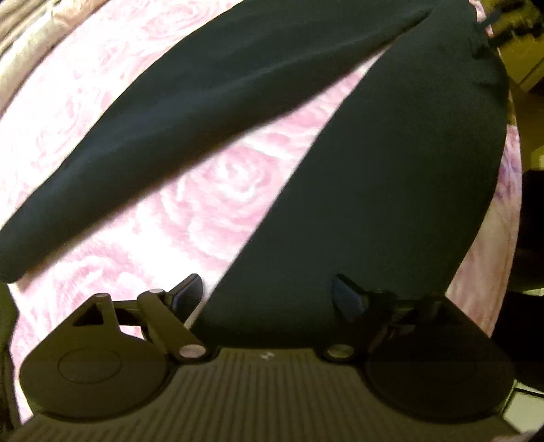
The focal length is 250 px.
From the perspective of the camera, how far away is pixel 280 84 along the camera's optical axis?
21.1 centimetres

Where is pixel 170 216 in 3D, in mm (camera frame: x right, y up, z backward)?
(-76, 2, -188)

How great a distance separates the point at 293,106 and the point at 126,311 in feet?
0.671

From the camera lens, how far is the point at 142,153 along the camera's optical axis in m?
0.194

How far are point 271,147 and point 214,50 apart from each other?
5.52 inches

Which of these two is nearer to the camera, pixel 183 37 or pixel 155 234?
pixel 155 234

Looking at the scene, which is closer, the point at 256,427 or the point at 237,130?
the point at 256,427

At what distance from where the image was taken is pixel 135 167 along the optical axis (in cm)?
19.4

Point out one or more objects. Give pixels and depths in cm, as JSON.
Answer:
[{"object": "pink rose-patterned blanket", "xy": [211, 204], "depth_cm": 19.0}]

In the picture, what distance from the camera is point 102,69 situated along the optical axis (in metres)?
0.237

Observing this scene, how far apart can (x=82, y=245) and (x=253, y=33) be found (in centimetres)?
28.3

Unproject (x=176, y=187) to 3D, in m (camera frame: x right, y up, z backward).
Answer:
(-0.073, 0.025, -0.194)

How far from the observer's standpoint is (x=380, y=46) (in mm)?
228

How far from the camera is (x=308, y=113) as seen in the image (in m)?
0.210

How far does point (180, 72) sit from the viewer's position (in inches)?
8.65

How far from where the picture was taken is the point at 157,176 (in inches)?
7.70

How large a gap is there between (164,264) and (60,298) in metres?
0.126
